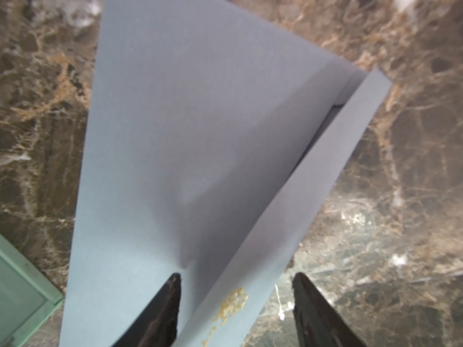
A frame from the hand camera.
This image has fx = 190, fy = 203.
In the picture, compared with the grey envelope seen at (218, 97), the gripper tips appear lower.
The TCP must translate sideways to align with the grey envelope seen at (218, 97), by 0.8 centimeters to the left.
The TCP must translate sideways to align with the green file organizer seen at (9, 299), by 11.7 centimeters to the left.
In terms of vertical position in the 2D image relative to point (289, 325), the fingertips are further up.
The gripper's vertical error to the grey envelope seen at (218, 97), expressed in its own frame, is 7.9 centimeters up.
